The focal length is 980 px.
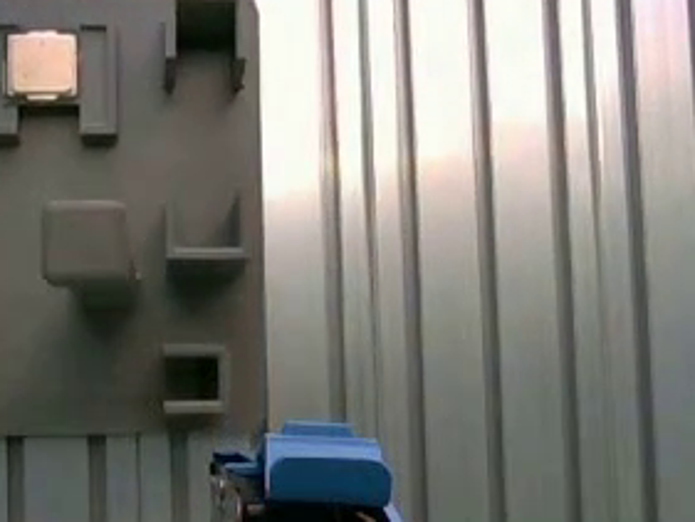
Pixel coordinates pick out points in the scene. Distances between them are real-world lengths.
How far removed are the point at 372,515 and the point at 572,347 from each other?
1.259ft

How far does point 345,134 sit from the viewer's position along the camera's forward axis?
0.51 meters

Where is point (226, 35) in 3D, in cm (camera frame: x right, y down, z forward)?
(-6.0, -10.9, 49.0)

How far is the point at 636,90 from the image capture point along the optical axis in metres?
0.54

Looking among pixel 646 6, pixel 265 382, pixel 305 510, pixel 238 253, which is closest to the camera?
pixel 305 510

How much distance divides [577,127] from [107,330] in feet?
0.86

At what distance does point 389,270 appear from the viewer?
1.634 ft

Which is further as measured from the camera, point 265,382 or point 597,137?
point 597,137

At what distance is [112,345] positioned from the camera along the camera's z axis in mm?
461

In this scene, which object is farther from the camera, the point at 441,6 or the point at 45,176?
the point at 441,6

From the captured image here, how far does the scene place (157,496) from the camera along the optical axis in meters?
0.46

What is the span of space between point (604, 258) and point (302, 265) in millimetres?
156

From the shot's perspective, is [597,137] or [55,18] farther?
[597,137]

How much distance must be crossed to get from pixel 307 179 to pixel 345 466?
36.8 cm

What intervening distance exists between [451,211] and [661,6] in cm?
16.0

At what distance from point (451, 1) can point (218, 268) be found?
0.19 meters

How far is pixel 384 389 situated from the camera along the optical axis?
488 millimetres

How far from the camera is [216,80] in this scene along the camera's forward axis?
1.616 feet

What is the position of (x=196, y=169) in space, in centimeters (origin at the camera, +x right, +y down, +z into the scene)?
(-7.4, -4.4, 48.2)

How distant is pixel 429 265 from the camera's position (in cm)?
50.2

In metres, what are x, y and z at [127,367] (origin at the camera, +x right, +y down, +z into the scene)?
(-0.106, 0.051, 0.461)

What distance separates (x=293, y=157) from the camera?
0.50 meters

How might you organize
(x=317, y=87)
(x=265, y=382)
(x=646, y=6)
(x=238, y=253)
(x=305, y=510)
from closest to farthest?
(x=305, y=510), (x=238, y=253), (x=265, y=382), (x=317, y=87), (x=646, y=6)
